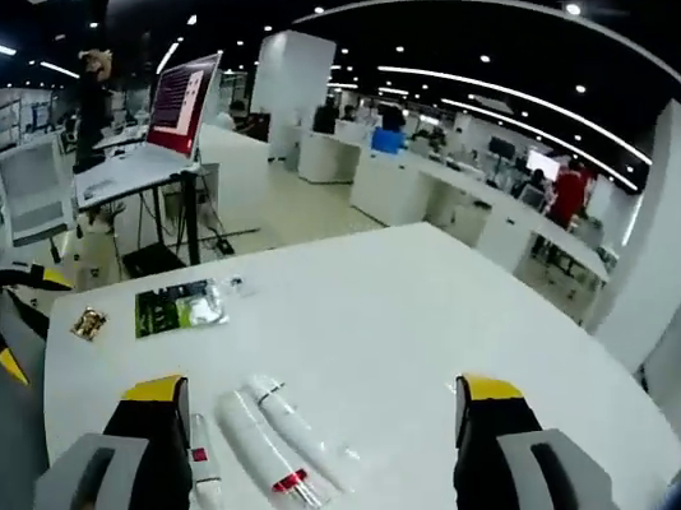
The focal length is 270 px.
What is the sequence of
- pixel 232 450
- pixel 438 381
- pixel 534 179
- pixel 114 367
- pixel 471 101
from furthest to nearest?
pixel 471 101
pixel 534 179
pixel 438 381
pixel 114 367
pixel 232 450

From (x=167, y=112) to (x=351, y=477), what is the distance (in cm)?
79.4

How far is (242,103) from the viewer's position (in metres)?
4.62

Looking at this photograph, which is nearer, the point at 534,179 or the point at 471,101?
the point at 534,179

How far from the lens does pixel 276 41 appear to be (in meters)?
3.50

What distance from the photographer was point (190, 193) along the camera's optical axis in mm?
662

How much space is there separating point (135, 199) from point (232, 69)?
471.2 centimetres

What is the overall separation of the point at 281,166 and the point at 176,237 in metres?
2.83

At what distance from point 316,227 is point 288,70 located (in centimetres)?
315.9

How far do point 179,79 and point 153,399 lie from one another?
692 millimetres

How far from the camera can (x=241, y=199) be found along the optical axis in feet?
6.41

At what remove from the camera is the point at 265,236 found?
7.090 ft

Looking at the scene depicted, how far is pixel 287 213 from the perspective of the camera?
8.674ft

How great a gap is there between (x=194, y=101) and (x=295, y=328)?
0.49m

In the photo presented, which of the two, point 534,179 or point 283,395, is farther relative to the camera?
point 534,179

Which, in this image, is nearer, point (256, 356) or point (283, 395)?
point (283, 395)

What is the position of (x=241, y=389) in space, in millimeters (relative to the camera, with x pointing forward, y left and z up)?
(296, 124, -172)

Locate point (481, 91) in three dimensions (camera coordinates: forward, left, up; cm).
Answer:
(412.4, -288.0, 328.0)

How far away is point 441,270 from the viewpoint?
27.36 inches

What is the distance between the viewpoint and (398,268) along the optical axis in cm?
65.9

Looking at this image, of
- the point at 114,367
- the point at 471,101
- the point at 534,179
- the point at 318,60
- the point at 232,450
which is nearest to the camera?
the point at 232,450

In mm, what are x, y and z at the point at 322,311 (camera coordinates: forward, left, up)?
(465, 32, -100)

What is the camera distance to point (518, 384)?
1.255 feet
